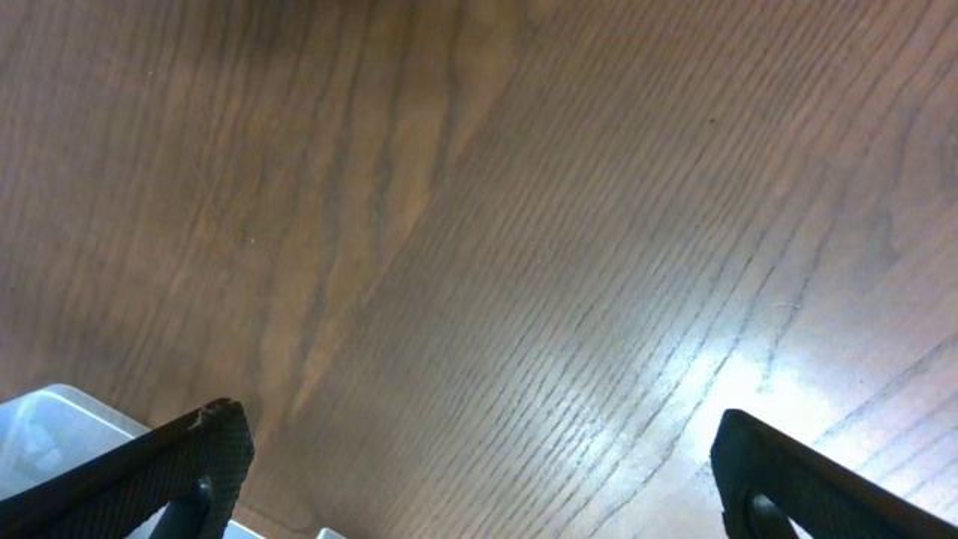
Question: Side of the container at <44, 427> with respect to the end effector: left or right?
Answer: left

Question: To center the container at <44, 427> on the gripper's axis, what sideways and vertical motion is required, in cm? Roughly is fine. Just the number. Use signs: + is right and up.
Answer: (-24, -12)

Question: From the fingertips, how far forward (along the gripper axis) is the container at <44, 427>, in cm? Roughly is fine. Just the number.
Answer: 13

